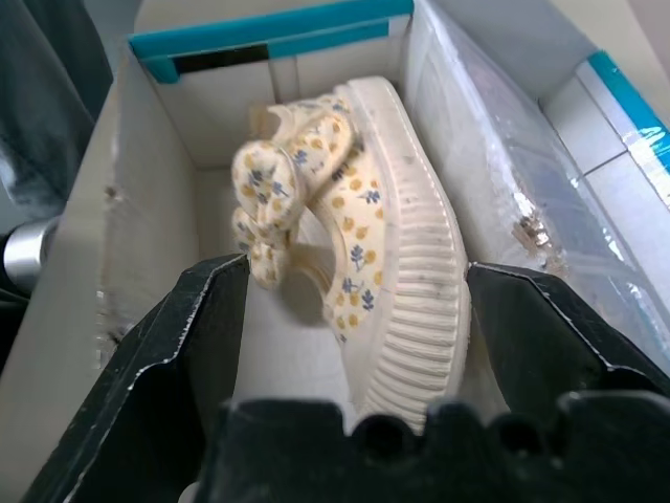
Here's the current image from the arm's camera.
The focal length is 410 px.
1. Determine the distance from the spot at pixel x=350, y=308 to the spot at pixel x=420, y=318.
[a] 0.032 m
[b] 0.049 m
[a] 0.032 m
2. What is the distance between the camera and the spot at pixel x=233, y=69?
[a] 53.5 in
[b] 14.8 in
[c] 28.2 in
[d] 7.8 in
[d] 7.8 in
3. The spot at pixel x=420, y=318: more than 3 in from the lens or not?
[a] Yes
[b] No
[a] Yes
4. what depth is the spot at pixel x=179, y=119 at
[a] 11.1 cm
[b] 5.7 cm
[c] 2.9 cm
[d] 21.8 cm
[d] 21.8 cm
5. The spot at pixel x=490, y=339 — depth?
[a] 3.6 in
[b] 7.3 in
[a] 3.6 in
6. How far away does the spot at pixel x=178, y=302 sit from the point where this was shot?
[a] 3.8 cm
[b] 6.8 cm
[b] 6.8 cm
